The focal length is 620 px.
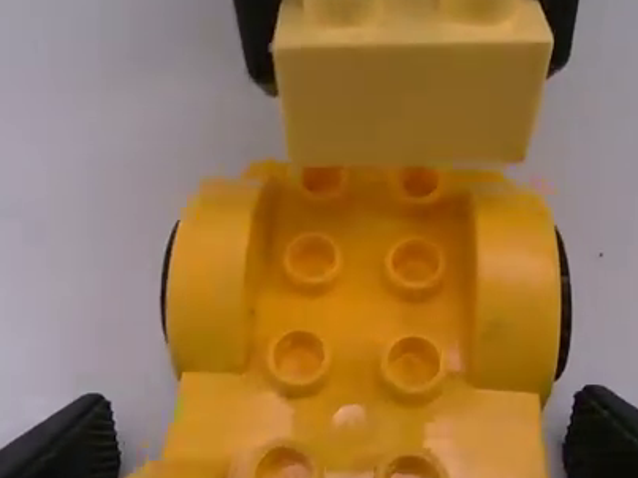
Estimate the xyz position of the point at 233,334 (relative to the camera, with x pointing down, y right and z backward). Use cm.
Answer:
(1.4, -1.2, -9.0)

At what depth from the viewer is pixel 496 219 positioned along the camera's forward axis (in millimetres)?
90

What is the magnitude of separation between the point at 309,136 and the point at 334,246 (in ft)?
0.080

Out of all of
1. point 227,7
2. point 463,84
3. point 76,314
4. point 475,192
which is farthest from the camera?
point 227,7

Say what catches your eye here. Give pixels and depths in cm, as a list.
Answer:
- orange-yellow chassis (350, 401): 8.8 cm

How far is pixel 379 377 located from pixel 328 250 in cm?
2.2

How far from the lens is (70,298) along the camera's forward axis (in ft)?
0.412

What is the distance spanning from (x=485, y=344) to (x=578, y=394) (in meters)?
0.015

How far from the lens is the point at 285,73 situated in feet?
0.238

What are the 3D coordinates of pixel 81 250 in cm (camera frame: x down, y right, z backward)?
(0.2, -5.0, -13.2)

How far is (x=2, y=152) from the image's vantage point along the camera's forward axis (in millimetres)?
150

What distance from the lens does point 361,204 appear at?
0.346 ft

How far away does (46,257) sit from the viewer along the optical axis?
0.432ft

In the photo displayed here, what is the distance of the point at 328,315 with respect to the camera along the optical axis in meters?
0.095

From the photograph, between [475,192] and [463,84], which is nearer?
[463,84]

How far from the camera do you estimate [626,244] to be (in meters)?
0.123

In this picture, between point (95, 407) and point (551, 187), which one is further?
point (551, 187)

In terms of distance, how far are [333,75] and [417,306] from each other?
0.040 meters
